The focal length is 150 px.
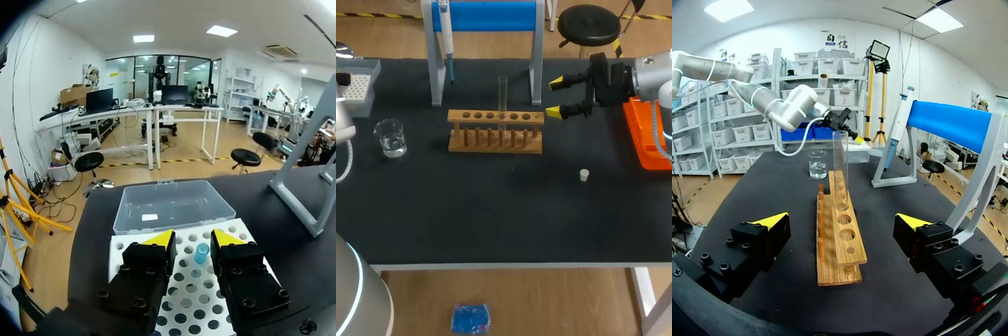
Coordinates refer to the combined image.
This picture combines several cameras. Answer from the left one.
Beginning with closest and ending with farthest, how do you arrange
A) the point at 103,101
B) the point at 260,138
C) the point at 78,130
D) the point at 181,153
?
the point at 260,138 → the point at 103,101 → the point at 181,153 → the point at 78,130

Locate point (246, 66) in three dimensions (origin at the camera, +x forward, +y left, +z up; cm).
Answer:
(343.5, -229.3, 330.0)

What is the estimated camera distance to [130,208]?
0.214 metres

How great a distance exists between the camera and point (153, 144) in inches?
91.42

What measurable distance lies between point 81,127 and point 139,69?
11.612 feet

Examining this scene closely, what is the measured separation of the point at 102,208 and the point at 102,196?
0.035 meters

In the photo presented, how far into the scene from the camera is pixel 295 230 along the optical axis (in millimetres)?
167

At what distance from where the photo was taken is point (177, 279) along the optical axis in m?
0.089

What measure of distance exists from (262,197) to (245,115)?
4.596 m

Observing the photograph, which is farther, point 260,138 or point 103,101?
point 103,101

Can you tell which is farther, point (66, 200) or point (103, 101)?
point (103, 101)

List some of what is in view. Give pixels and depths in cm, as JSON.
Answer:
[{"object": "white perforated tip box", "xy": [191, 301], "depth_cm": 6.9}]

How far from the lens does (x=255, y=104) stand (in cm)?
406.9

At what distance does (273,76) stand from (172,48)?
371.6 centimetres

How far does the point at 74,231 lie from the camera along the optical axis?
1006 millimetres

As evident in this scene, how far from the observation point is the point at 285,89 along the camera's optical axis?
3.707 meters

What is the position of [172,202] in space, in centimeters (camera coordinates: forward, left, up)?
(22.6, -0.6, -5.2)

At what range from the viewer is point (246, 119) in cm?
385.2
